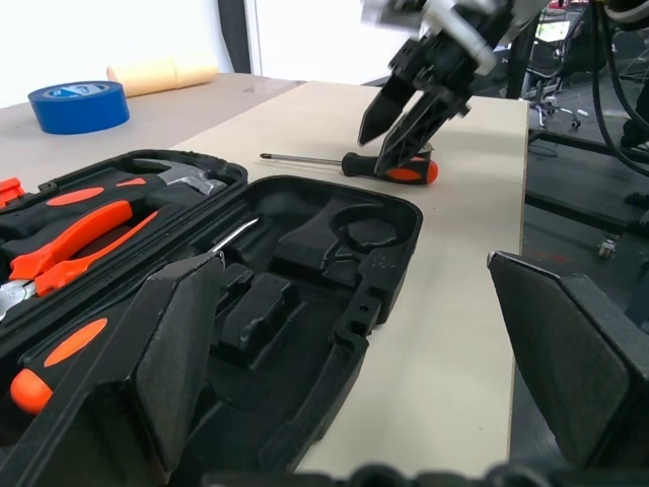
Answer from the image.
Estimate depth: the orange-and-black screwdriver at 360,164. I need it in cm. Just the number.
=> 36.9
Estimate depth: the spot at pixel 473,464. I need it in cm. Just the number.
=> 15.8
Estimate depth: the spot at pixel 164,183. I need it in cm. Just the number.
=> 31.4
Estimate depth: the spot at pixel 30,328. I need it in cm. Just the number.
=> 18.2
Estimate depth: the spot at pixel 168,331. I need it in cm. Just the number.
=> 6.8
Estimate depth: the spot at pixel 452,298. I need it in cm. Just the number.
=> 23.7
